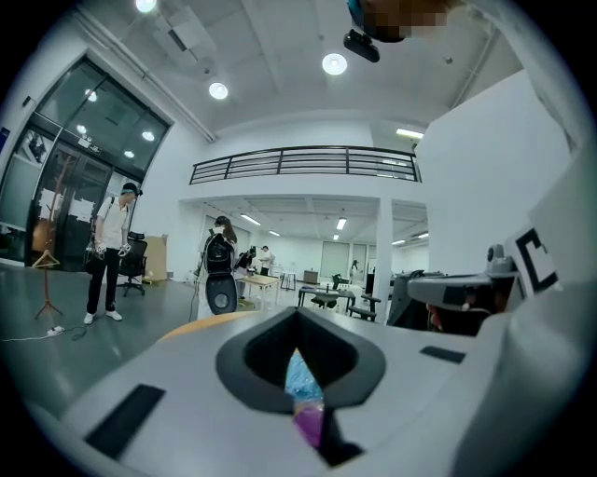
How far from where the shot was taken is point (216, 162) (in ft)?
11.567

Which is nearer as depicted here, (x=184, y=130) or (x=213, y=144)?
(x=184, y=130)

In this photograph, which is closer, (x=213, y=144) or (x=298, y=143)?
(x=298, y=143)

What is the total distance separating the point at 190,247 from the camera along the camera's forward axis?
3983 mm

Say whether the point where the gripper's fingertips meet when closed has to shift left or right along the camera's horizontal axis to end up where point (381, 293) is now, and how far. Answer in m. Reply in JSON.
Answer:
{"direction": "right", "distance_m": 1.400}

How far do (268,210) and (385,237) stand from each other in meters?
3.271

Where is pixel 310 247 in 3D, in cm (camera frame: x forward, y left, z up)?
(536.8, -54.7, -37.8)

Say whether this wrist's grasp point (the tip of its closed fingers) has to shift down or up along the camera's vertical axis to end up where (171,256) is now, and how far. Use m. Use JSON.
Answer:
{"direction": "down", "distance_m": 0.501}

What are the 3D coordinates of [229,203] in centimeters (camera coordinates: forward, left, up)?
(410.8, 206.3, 106.8)

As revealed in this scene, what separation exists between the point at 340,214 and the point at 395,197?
1.786 m

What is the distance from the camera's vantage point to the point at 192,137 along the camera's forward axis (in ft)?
10.896

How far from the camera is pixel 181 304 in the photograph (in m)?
2.138

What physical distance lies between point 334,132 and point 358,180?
1.685m

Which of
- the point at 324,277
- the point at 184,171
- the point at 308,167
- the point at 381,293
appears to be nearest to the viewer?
the point at 381,293

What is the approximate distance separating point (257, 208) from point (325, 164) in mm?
2414

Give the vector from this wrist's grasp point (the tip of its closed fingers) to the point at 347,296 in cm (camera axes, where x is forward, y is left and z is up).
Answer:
(210.4, -87.0, -95.9)

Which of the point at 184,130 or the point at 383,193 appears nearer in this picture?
the point at 383,193

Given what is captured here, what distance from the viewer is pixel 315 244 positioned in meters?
5.346

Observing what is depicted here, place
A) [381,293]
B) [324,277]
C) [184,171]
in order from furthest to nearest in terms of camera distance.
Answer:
[324,277] > [184,171] > [381,293]

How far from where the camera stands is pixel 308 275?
516.4 centimetres

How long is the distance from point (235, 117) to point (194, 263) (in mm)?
4854

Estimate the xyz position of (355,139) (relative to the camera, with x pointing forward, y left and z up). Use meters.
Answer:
(2.839, -1.446, 2.379)

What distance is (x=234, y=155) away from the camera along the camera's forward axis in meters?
3.313

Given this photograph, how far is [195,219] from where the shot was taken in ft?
13.514

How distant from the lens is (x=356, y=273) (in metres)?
4.803

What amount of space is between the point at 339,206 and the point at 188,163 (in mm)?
4708

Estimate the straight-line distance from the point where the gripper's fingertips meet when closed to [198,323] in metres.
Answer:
0.726
